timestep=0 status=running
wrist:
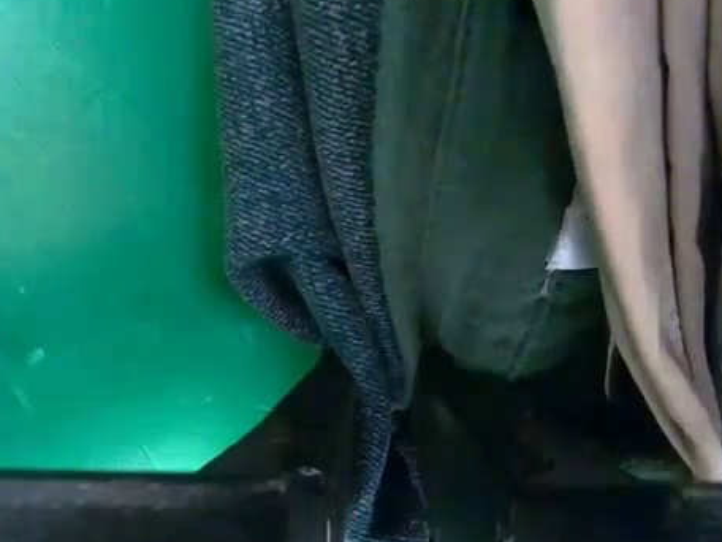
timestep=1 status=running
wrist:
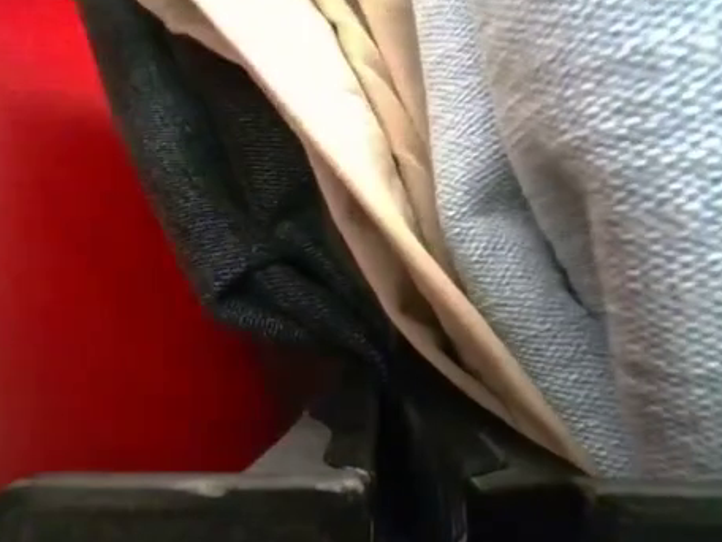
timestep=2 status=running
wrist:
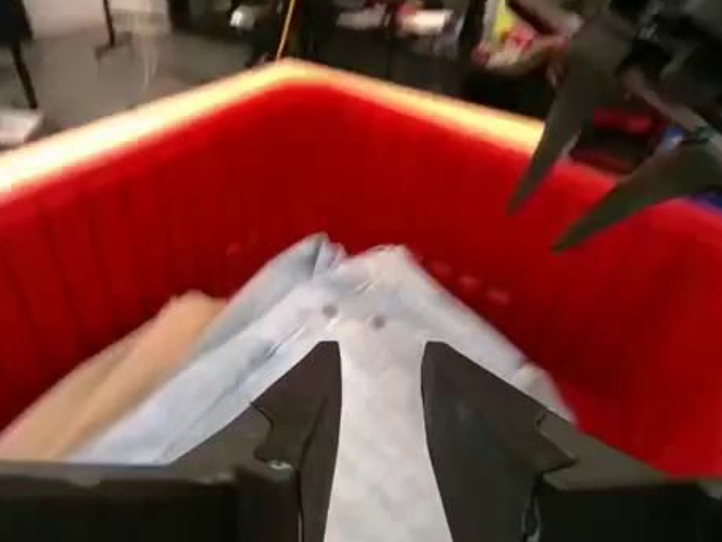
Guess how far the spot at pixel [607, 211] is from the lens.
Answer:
0.257 m
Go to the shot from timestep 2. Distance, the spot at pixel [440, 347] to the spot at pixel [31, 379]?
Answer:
0.393 m
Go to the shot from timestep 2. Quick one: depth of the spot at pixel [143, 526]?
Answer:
0.035 m
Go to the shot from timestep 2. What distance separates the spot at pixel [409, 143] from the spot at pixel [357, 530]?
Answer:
0.351 m
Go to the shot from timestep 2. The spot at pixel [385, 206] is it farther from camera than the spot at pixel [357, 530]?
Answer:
yes
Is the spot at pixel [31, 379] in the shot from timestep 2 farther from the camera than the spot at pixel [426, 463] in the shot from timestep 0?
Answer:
yes
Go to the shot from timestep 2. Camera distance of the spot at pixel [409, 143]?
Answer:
0.496 m
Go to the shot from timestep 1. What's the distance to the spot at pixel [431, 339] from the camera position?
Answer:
0.077 m
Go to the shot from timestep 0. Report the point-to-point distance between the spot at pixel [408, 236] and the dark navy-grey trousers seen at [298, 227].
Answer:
0.018 m
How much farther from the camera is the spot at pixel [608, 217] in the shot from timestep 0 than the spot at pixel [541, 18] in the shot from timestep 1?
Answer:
0.022 m
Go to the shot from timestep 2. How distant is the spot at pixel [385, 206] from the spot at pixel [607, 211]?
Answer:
0.304 m
